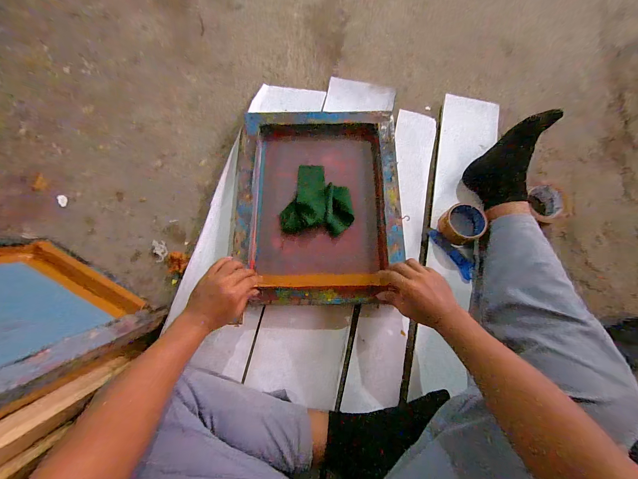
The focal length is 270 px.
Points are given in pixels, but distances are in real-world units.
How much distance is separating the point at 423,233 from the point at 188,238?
54.9 cm

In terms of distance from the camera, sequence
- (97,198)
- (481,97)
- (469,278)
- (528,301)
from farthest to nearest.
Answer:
(481,97) → (97,198) → (469,278) → (528,301)

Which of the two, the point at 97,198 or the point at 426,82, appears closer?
the point at 97,198

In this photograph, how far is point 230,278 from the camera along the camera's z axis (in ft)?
1.599

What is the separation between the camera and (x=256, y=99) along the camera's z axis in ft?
2.337

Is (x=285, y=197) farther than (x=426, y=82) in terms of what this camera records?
No

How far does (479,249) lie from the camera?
59.9 centimetres

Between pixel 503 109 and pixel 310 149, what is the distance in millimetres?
525

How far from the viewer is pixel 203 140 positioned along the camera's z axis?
2.320 ft

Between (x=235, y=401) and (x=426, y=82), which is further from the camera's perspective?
(x=426, y=82)

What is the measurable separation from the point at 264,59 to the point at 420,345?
0.859 m

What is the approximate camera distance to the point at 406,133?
0.704m

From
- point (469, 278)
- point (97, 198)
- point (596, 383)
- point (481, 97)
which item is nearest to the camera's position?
point (596, 383)

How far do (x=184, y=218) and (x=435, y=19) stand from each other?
2.966 ft

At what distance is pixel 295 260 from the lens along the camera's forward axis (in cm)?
60.6

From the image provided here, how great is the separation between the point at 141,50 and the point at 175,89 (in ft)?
0.555

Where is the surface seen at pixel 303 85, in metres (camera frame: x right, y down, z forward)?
(-0.044, -0.436, 0.765)

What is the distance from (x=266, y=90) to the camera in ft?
2.358

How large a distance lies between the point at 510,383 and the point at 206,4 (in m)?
1.200

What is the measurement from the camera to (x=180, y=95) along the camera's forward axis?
29.36 inches

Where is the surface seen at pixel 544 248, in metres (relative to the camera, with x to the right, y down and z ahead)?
(0.430, 0.018, 0.517)

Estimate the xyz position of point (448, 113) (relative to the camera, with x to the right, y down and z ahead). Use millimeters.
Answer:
(341, -332, 712)

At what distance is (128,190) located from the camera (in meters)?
0.678
